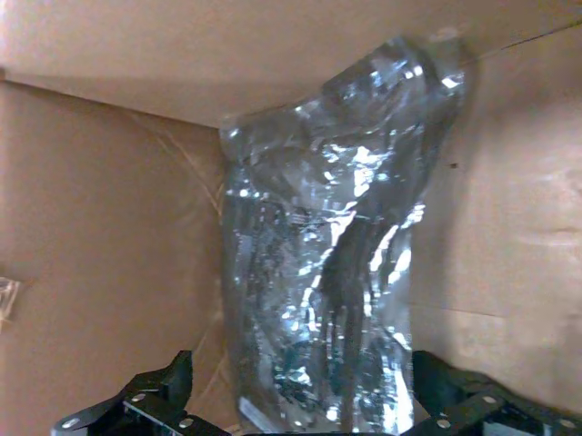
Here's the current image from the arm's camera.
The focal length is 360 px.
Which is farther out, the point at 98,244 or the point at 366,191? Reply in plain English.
Comparing how far the point at 98,244 and the point at 366,191 are from the camera, the farther is the point at 98,244.
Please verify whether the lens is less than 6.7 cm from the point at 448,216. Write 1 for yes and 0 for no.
0
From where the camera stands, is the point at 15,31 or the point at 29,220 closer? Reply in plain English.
Comparing how far the point at 15,31 and the point at 29,220 are from the camera, the nearer is the point at 15,31.
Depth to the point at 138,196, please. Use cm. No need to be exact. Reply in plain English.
From where the picture was taken, the point at 138,196 is about 22 cm away.
